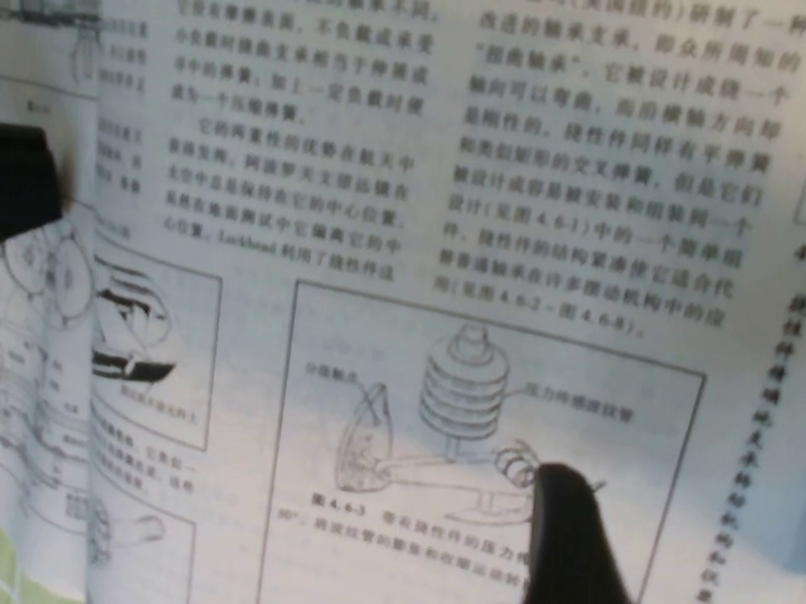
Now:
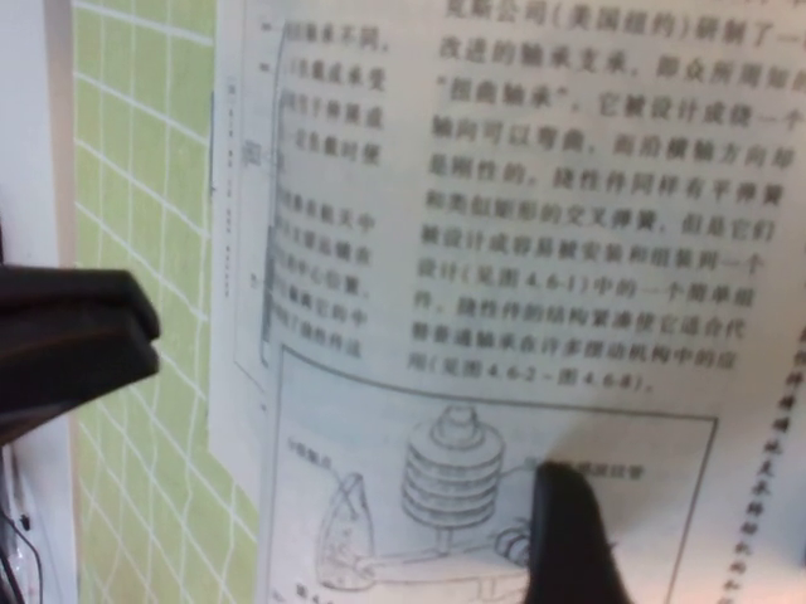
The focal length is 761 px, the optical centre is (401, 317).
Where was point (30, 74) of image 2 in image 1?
out of view
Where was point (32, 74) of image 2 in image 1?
out of view
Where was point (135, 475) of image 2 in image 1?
out of view
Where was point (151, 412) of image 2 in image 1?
out of view
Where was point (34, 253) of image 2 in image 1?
out of view
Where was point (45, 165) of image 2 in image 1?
out of view
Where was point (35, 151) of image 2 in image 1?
out of view
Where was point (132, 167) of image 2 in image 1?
out of view
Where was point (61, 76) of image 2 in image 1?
out of view
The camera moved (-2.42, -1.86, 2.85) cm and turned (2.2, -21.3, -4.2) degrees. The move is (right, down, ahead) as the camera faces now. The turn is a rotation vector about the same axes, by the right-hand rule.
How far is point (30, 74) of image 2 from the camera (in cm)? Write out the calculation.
In image 1: out of view, so can't triangulate
Estimated depth ~ 55.2 cm
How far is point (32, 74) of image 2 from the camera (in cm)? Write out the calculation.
In image 1: out of view, so can't triangulate
Estimated depth ~ 54.8 cm
